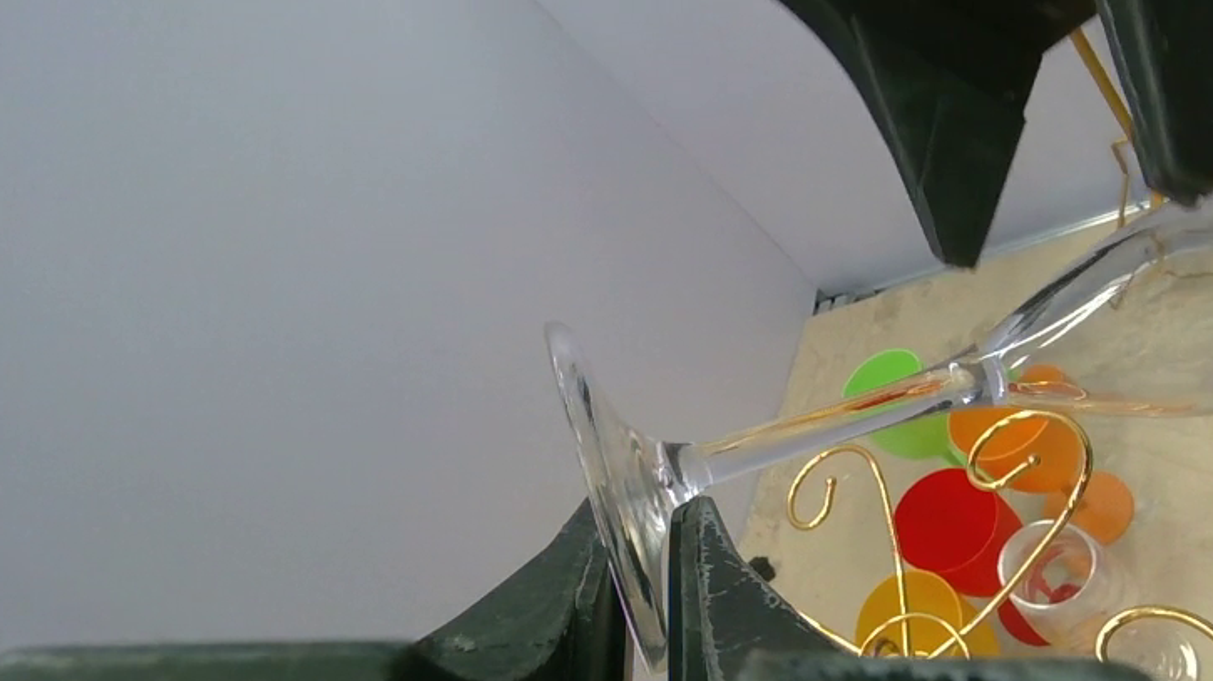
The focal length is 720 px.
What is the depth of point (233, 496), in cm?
54.9
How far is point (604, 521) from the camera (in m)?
0.114
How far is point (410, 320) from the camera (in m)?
0.670
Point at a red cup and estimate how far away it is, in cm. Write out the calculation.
Location: (954, 521)
Edges: (934, 571), (981, 489)
Apparent span = sqrt((981 - 934)**2 + (571 - 489)**2) = 95 px
Physical span ~ 7.1 cm
Depth = focal length * physical span / apparent span = 720 * 7.1 / 95 = 53.8 cm
